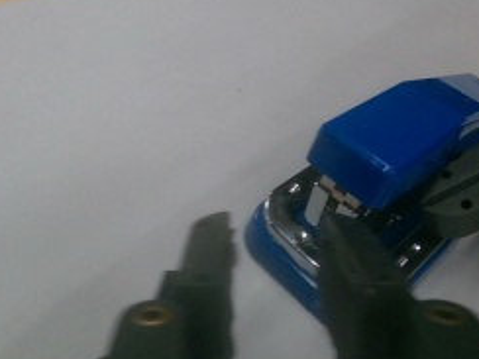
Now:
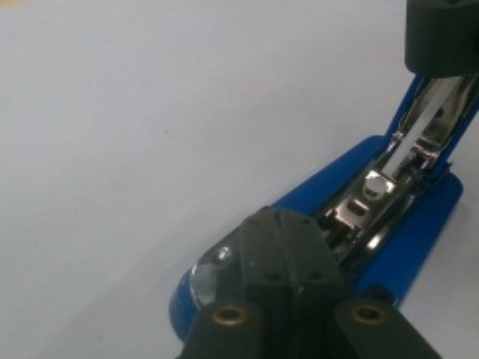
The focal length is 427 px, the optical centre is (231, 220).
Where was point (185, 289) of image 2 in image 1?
[259, 216]
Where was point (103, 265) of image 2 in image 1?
[187, 198]
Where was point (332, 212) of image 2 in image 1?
moved
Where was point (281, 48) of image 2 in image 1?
[345, 17]
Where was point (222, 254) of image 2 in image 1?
[292, 188]
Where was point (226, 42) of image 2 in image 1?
[292, 11]
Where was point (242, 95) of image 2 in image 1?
[307, 60]
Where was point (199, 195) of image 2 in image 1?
[268, 145]
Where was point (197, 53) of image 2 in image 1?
[265, 22]
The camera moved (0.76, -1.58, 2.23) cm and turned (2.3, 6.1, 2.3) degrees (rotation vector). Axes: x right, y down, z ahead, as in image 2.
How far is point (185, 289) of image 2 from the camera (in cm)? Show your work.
Match in image 1: (259, 216)
Lens distortion: small
With the camera's turn undone = (259, 216) rotated by (-2.3, -6.1, -2.3) degrees = (214, 233)
Disparity in y = 233 - 289 = -56 px
Pixels from centre = 233 - 220 = 13 px
Depth = (focal length * move down - pixels from centre * move ahead) / disparity = (427 * (-1.58) - 13 * 2.23) / (-56) = (-674.66 - 28.99) / (-56) = -703.65 / (-56) = 12.6 cm
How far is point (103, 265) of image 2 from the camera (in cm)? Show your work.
Match in image 1: (187, 198)
Lens distortion: small
With the camera's turn undone = (187, 198) rotated by (-2.3, -6.1, -2.3) degrees = (140, 218)
Disparity in y = 218 - 265 = -47 px
Pixels from centre = 218 - 220 = -2 px
Depth = (focal length * move down - pixels from centre * move ahead) / disparity = (427 * (-1.58) - (-2) * 2.23) / (-47) = (-674.66 - (-4.46)) / (-47) = -670.2 / (-47) = 14.3 cm
